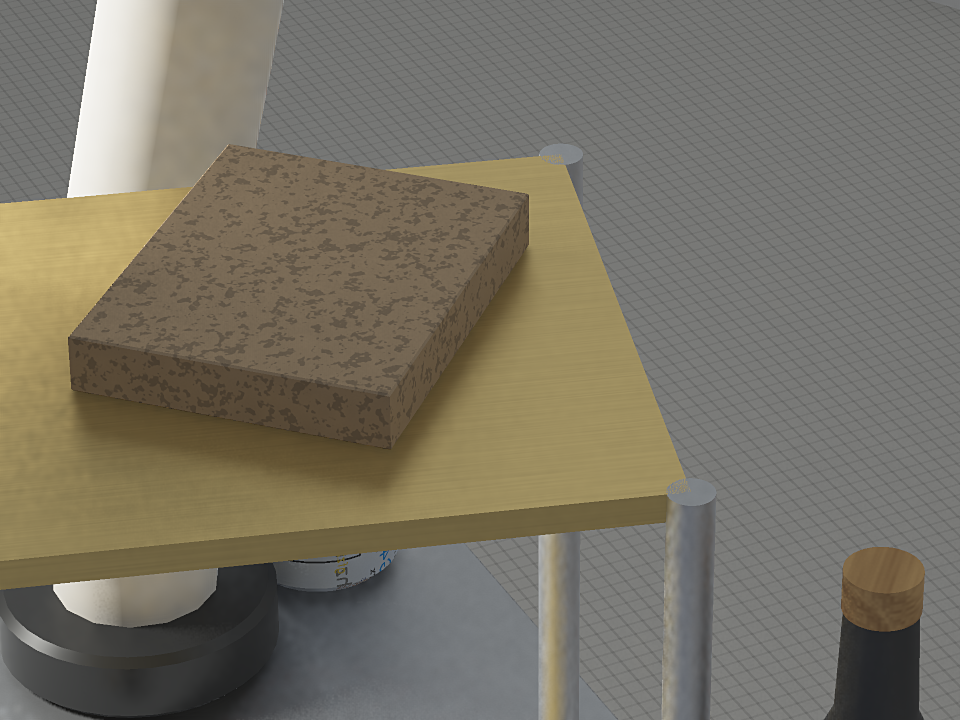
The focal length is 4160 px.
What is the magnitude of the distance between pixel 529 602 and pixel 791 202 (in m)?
0.746

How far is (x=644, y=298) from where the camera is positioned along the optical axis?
4021 millimetres

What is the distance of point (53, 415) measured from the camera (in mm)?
1561

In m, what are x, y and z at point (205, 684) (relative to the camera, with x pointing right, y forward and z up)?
(-0.129, 1.948, -0.152)

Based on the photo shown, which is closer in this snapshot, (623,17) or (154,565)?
(154,565)

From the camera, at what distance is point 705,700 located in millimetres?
1556

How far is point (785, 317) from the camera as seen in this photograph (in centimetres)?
398.9

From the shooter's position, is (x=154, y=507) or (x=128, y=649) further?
(x=128, y=649)

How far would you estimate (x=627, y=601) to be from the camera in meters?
3.588

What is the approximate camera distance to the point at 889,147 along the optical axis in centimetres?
427.4

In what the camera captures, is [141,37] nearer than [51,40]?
Yes

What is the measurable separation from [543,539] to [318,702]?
188 mm

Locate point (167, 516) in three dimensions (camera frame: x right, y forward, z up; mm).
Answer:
(-113, 1503, -57)

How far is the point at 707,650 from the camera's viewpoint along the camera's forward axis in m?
1.545

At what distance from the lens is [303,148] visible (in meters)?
4.281

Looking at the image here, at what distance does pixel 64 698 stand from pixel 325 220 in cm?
40.2

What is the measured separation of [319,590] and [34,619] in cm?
15.2

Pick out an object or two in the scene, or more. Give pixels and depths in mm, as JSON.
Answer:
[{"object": "box", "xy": [302, 295], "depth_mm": 1587}]
